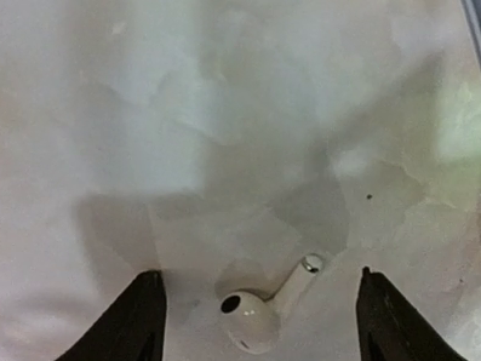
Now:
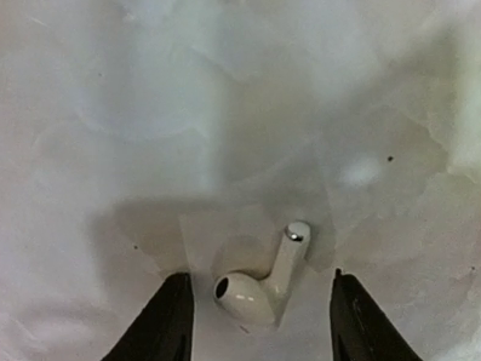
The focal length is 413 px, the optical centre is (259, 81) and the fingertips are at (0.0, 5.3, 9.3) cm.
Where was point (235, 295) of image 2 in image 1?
[243, 312]
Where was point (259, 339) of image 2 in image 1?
[260, 355]
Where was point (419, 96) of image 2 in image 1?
[392, 140]
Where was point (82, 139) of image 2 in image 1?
[89, 201]
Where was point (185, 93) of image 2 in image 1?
[176, 158]
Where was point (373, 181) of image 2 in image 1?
[355, 217]
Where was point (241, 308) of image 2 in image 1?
[246, 324]
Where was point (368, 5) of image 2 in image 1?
[338, 66]
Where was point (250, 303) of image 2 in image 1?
[254, 320]
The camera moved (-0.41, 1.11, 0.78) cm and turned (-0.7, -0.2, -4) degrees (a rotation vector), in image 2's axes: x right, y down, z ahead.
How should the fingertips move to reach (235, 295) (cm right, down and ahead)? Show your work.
Match in image 1: (243, 312)
Lens distortion: too large to triangulate
Depth ≈ 8.9 cm
Right of the camera ≈ -0.6 cm
Down from the camera ≈ 5.1 cm
From the fingertips = (right, down, depth) - fingertips = (-0.6, 5.1, 8.9) - (0.0, 5.3, 9.3) = (-0.6, -0.2, -0.4) cm
Between the fingers? yes
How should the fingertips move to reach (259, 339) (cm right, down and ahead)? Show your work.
Match in image 1: (260, 355)
Lens distortion: too large to triangulate
Depth ≈ 10.7 cm
Right of the camera ≈ 0.0 cm
Down from the camera ≈ 7.7 cm
From the fingertips = (right, down, depth) - fingertips = (0.0, 7.7, 10.7) - (0.0, 5.3, 9.3) = (0.0, 2.4, 1.4) cm
Between the fingers? no
